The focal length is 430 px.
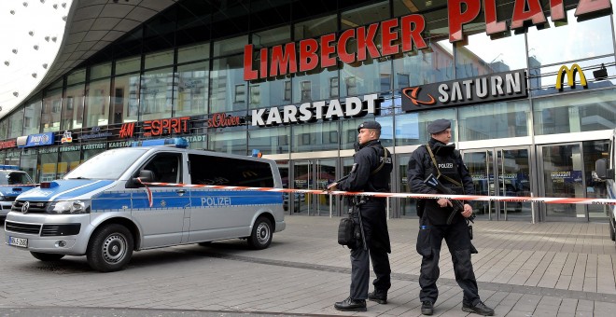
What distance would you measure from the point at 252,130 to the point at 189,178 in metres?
12.7

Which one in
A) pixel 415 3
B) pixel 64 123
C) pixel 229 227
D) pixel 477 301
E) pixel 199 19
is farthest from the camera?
pixel 64 123

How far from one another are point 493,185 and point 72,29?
21.0 m

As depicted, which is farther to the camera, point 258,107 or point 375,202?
point 258,107

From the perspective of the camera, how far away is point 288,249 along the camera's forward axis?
29.1 ft

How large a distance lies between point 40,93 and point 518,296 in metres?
33.0

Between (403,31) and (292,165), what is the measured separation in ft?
23.6

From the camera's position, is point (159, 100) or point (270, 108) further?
point (159, 100)

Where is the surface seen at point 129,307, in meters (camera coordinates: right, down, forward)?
(-1.83, 1.52, 4.40)

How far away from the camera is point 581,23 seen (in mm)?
14180

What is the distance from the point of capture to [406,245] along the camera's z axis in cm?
926

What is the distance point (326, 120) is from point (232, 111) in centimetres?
529

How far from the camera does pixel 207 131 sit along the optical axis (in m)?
21.6

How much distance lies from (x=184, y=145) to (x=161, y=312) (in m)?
3.96

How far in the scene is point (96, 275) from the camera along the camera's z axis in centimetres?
608

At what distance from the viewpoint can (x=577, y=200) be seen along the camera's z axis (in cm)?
462

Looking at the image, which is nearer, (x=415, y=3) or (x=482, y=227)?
(x=482, y=227)

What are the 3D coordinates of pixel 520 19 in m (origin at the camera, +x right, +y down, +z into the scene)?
(7.34, -4.82, 14.87)

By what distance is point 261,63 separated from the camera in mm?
20438

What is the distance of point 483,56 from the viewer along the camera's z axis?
51.4 ft

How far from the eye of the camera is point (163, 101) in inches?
936

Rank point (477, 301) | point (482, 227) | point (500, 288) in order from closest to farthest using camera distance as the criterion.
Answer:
point (477, 301)
point (500, 288)
point (482, 227)

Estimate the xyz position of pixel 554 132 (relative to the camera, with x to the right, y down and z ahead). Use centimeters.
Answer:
(798, -83, 1391)
